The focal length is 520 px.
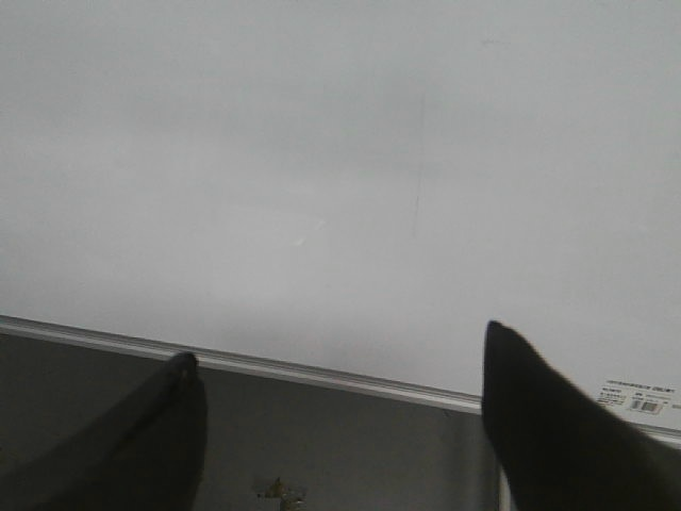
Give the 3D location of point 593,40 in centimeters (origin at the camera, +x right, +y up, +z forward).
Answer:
(12.5, 9.9, 25.9)

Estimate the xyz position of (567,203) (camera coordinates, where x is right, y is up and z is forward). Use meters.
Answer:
(0.133, 0.023, 0.306)

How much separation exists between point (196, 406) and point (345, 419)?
1.004 metres

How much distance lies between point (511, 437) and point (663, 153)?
249mm

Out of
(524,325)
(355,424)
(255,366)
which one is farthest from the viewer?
(355,424)

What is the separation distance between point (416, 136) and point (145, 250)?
0.647 feet

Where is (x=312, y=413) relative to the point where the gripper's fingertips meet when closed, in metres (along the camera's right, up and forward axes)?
(-0.054, -0.311, 0.943)

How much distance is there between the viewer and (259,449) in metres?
1.023

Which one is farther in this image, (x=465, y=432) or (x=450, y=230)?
(x=465, y=432)

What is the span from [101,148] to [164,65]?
2.76 inches

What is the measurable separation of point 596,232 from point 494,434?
24.2cm

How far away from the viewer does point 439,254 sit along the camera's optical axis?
1.090 ft

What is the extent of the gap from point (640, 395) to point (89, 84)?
1.365ft

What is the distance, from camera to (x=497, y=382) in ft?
0.350

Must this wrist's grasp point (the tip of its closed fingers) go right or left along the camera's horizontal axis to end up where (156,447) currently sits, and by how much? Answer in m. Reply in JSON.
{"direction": "left", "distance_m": 0.033}

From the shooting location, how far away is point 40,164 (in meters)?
0.331

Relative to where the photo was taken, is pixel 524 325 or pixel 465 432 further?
pixel 465 432

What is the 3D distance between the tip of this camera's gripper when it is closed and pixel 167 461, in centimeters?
4.1

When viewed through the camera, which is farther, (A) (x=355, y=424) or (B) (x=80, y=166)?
(A) (x=355, y=424)

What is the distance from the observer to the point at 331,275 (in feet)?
1.149

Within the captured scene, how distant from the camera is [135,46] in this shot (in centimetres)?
28.4

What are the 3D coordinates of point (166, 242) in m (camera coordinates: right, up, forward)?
(-0.114, 0.001, 0.351)

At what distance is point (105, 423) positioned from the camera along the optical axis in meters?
0.083

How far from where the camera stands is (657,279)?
0.327 m

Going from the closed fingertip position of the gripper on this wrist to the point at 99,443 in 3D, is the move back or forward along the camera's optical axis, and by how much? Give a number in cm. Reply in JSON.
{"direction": "back", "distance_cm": 3.9}

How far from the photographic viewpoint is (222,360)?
40.0cm

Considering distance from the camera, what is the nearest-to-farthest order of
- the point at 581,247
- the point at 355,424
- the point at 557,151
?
the point at 557,151
the point at 581,247
the point at 355,424
